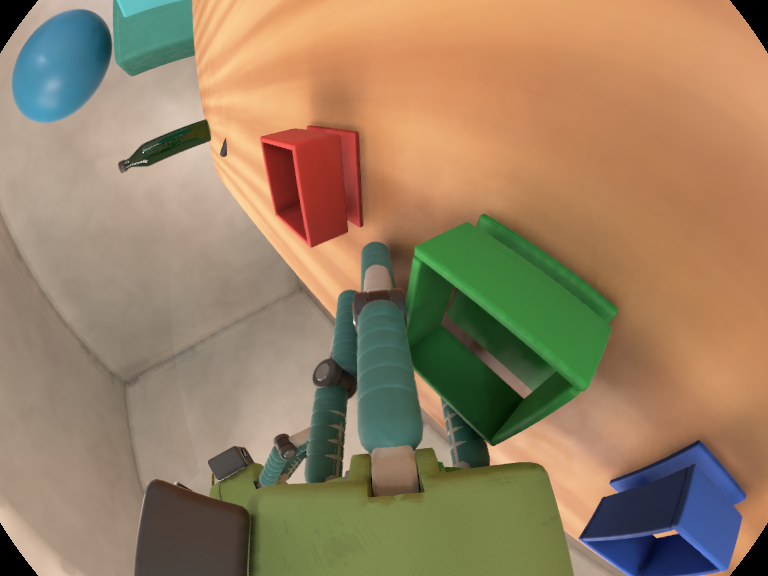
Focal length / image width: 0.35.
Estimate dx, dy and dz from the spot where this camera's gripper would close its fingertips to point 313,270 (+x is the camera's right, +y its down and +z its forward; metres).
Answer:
(-0.062, -0.020, 0.110)

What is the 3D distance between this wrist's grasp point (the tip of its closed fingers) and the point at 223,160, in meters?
0.54

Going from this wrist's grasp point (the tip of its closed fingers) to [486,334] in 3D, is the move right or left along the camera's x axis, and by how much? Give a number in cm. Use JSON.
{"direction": "right", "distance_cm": 4.1}

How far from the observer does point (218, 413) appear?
2.27 m

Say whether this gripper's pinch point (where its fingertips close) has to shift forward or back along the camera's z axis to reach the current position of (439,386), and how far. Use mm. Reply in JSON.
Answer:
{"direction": "back", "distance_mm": 45}

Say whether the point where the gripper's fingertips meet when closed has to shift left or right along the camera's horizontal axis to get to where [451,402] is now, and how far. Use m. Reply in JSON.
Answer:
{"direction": "right", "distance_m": 0.025}

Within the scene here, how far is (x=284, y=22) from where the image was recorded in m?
0.10

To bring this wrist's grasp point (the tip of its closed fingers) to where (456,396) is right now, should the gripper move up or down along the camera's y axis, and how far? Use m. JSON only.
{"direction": "down", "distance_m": 0.033}

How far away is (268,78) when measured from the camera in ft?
0.49

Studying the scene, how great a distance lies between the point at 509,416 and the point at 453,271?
0.196ft

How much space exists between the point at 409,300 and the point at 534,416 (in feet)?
0.15

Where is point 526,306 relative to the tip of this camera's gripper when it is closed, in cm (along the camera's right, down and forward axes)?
(3.2, 0.0, -8.1)

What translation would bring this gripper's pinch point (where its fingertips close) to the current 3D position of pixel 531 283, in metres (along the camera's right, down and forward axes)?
(0.037, -0.005, -0.076)

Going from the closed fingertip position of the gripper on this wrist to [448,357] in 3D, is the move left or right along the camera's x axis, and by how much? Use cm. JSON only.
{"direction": "right", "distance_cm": 2.6}

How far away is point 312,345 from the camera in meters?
2.98

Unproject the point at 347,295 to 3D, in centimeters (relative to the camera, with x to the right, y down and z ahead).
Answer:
(-1.9, 0.4, 13.9)

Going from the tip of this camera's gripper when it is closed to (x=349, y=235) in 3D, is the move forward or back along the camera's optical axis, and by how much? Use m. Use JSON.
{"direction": "forward", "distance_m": 0.024}

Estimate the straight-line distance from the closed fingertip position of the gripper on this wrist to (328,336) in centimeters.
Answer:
306.7

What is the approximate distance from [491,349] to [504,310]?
2.14 inches

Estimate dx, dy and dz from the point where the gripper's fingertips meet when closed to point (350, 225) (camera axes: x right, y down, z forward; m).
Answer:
(-0.017, -0.040, 0.017)
